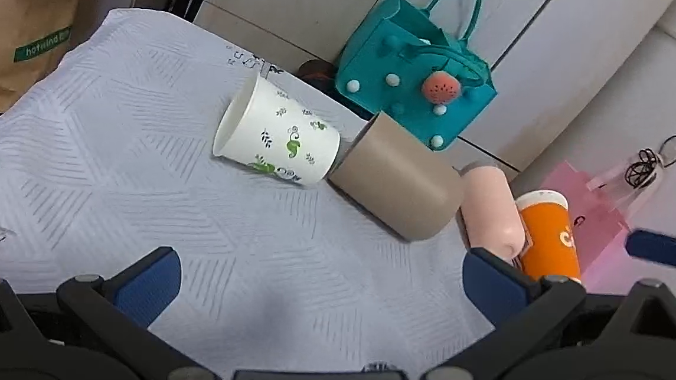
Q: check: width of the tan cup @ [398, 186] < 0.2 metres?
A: Yes.
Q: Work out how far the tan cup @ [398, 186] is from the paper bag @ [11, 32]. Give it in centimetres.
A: The direct distance between the tan cup @ [398, 186] and the paper bag @ [11, 32] works out to 85.3 centimetres.
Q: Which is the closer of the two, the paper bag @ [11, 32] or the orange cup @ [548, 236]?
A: Measured from the camera, the closer of the paper bag @ [11, 32] and the orange cup @ [548, 236] is the orange cup.
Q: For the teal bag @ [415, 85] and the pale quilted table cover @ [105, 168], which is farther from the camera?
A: Between the teal bag @ [415, 85] and the pale quilted table cover @ [105, 168], the object deeper in the scene is the teal bag.
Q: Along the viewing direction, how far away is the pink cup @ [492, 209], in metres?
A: The pink cup @ [492, 209] is at a depth of 0.440 metres.
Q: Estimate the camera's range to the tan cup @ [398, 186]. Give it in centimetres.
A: Along the camera's viewing axis, the tan cup @ [398, 186] is 36.0 centimetres out.
